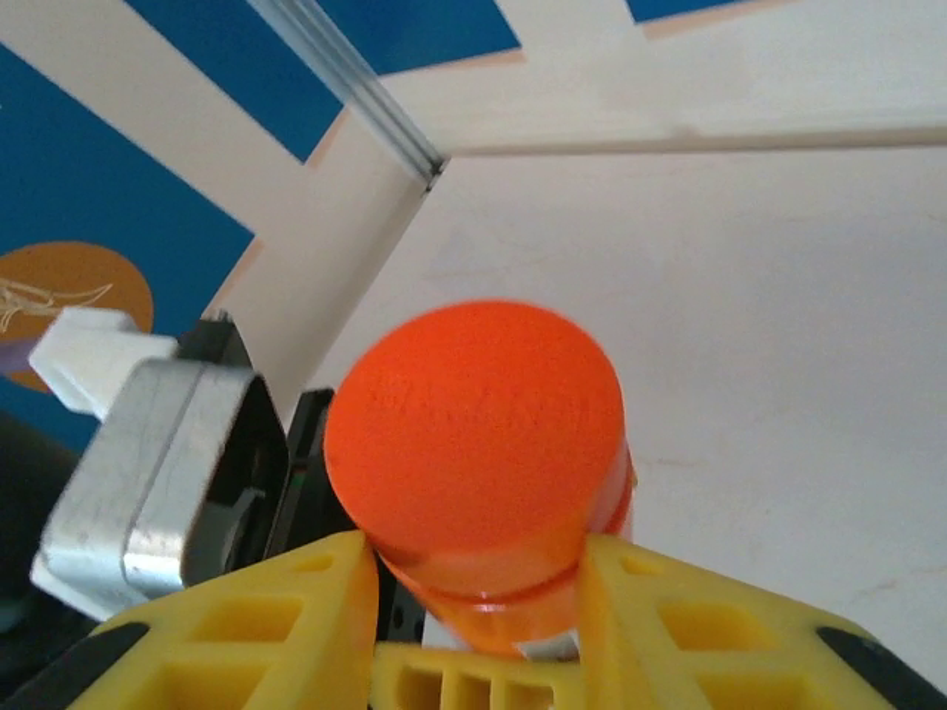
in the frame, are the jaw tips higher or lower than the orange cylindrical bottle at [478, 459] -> lower
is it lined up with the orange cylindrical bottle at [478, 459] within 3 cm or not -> yes
